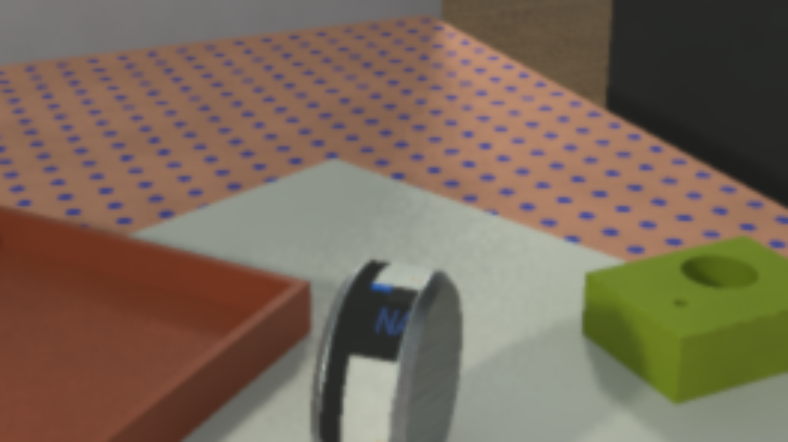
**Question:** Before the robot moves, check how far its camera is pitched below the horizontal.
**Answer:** 24 deg

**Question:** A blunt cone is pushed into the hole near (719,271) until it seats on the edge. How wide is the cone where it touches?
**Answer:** 1.3 inches

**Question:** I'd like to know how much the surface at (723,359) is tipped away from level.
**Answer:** 90 deg

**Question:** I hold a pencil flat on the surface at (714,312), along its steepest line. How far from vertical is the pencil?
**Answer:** 89 deg

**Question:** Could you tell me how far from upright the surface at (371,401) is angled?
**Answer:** 20 deg

